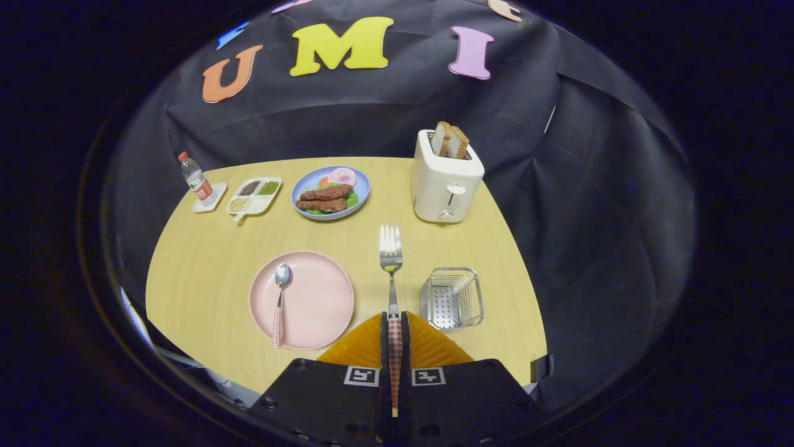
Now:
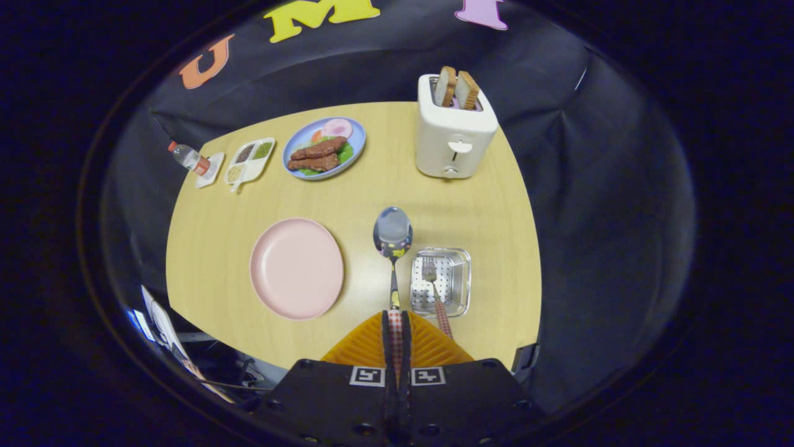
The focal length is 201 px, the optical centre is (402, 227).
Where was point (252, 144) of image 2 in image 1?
[257, 181]
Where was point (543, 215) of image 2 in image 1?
[526, 258]
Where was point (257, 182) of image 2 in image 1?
[261, 217]
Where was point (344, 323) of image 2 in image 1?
hidden
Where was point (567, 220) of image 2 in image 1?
[549, 256]
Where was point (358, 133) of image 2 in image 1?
[362, 182]
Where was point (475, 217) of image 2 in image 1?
[470, 255]
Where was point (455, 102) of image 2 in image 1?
[449, 153]
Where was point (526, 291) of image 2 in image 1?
[525, 313]
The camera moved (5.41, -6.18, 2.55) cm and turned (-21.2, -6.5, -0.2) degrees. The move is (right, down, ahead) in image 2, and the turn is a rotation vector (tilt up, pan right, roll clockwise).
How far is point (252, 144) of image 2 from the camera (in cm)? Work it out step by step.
Match in image 1: (257, 181)
Lens distortion: too large to triangulate
Depth ≈ 41.6 cm
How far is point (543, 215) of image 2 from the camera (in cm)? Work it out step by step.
Match in image 1: (526, 258)
Lens distortion: too large to triangulate
Depth ≈ 73.5 cm
